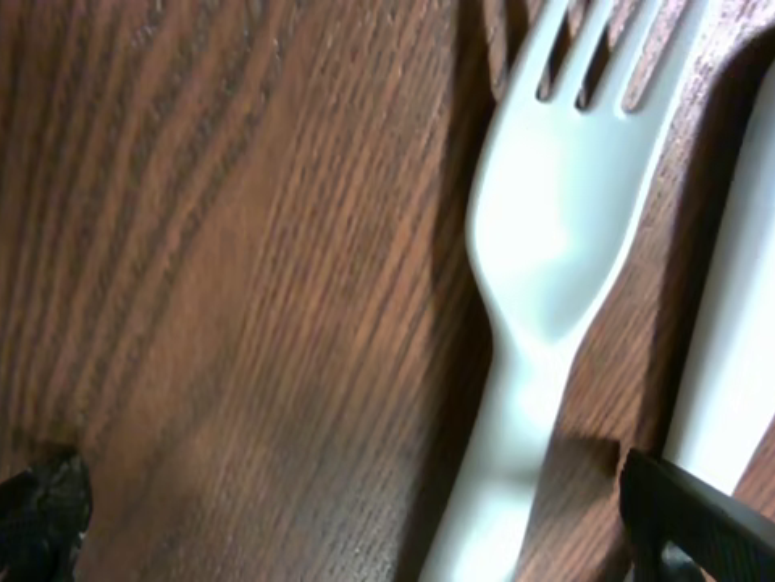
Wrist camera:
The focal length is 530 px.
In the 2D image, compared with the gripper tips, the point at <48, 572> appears lower.
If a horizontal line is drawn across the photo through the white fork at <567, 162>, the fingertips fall below it.
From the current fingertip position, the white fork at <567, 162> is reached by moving 3.1 cm right, 5.7 cm up and 0.2 cm forward.
